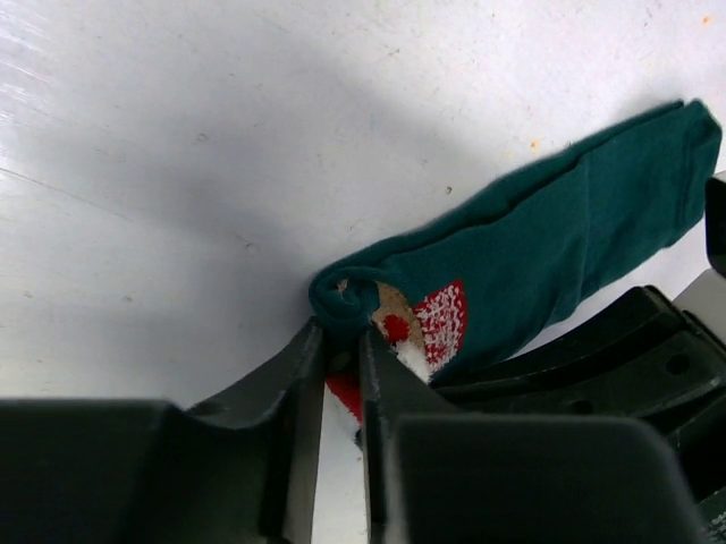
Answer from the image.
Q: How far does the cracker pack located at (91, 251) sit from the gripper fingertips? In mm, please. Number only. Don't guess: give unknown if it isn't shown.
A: unknown
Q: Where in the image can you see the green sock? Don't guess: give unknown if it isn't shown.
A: (545, 231)
